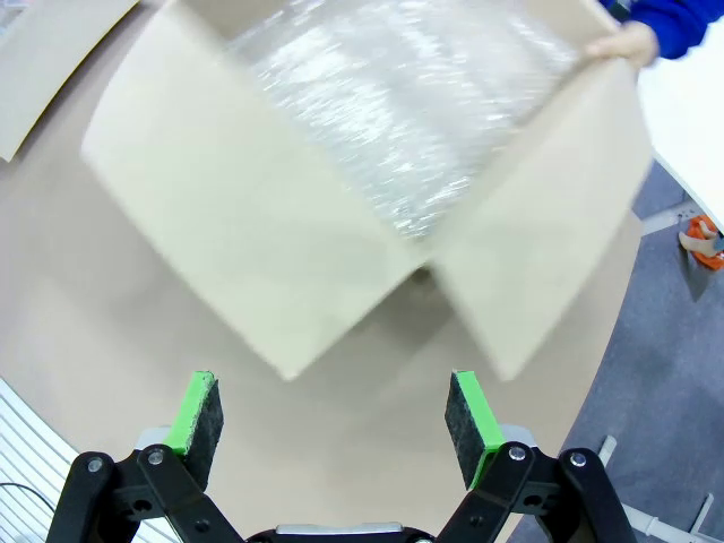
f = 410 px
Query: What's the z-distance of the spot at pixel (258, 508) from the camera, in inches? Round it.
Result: The camera is 14in from the spot at pixel (258, 508).
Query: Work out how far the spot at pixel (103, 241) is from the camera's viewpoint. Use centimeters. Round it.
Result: That's 37cm.
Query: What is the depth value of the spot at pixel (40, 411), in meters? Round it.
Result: Around 0.34m.
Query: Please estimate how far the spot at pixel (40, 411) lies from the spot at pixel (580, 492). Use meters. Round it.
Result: approx 0.50m
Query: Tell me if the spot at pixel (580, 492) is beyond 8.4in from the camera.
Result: No.
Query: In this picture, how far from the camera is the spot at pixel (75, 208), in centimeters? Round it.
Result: That's 37cm.
